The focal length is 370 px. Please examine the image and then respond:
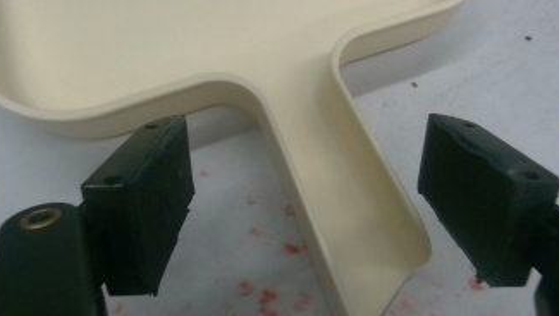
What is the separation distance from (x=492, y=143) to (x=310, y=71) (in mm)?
75

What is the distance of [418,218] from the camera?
0.377 feet

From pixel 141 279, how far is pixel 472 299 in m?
0.094

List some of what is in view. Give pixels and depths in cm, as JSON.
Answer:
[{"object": "dustpan handle", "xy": [344, 217], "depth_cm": 11.9}]

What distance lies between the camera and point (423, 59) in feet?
0.466

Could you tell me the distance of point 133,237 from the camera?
6.9 cm

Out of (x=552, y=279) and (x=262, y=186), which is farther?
(x=262, y=186)

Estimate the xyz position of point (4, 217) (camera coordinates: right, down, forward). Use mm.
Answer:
(-87, 19, 119)

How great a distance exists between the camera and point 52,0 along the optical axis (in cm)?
15.0

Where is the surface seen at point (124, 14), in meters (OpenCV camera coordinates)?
(-0.061, -0.056, 0.148)

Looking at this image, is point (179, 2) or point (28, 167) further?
point (179, 2)

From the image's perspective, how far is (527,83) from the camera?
139mm

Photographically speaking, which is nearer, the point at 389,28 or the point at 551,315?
the point at 551,315

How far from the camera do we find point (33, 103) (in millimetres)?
132

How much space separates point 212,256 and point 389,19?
9.8 centimetres

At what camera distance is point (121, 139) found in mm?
121

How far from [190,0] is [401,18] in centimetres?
8.3

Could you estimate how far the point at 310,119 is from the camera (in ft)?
0.434
